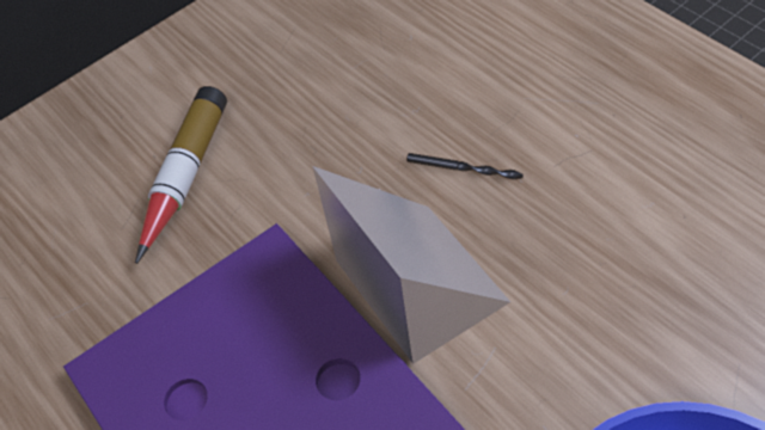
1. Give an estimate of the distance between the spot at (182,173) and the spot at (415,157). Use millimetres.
106 mm.
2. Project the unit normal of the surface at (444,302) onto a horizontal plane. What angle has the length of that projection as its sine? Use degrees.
90 deg.
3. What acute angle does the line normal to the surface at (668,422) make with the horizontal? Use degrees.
23 deg.
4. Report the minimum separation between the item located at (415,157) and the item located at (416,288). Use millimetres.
22 mm.
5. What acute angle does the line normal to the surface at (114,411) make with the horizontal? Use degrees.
90 deg.
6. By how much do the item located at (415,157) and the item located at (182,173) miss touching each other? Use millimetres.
94 mm.
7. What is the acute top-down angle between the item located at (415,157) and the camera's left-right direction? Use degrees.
16 deg.
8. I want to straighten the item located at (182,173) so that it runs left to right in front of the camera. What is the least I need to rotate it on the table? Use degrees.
77 deg.
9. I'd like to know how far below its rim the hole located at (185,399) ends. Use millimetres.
4 mm.
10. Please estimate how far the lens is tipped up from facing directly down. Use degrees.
36 deg.
